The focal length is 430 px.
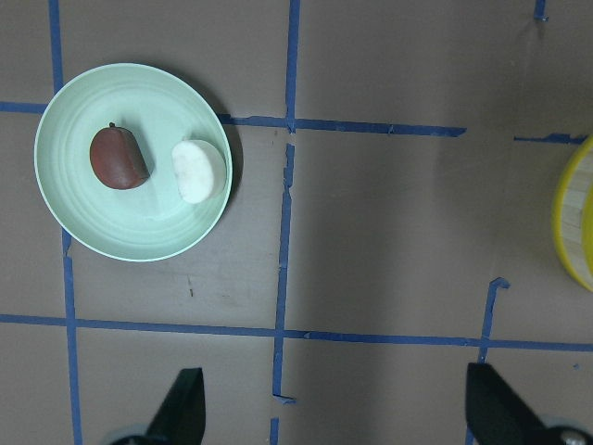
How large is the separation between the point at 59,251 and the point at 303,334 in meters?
0.29

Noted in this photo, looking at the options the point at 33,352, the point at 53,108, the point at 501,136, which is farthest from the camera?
the point at 33,352

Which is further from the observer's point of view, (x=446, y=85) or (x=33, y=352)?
(x=33, y=352)

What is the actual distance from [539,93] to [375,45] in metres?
0.18

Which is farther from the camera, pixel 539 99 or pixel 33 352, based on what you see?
pixel 33 352

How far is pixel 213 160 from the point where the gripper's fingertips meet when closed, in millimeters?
306

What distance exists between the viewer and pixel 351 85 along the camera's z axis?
1.458 ft

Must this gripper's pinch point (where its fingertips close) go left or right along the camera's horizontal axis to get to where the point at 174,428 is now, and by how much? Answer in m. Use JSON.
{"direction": "left", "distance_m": 0.045}

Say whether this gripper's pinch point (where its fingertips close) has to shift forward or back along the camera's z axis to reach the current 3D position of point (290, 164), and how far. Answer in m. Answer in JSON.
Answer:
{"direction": "forward", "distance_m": 0.302}

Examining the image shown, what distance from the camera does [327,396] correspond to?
1.707 ft

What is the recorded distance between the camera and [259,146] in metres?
0.46

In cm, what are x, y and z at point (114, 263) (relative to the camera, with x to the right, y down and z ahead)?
(-20.8, 4.5, 48.5)

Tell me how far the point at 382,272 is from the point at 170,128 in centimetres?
27.9

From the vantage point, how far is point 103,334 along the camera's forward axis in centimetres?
50.3

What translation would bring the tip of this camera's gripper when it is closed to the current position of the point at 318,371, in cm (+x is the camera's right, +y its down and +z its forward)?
(1.1, 11.8, 35.3)

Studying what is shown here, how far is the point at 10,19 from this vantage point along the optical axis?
431mm

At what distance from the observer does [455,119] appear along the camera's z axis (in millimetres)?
451

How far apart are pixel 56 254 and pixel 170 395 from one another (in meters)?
0.43

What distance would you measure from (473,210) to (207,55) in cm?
32.8

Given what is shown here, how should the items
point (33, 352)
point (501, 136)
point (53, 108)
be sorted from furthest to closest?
point (33, 352)
point (501, 136)
point (53, 108)

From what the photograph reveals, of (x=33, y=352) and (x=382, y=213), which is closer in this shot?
(x=382, y=213)

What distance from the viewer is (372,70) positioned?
1.448ft

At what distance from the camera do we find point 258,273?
48.8cm

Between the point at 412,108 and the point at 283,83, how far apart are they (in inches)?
5.37

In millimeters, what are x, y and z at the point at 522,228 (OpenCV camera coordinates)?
(247, 5, 476)

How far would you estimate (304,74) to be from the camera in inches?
17.41

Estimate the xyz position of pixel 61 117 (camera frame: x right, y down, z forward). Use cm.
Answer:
(-24.1, -10.8, 43.5)
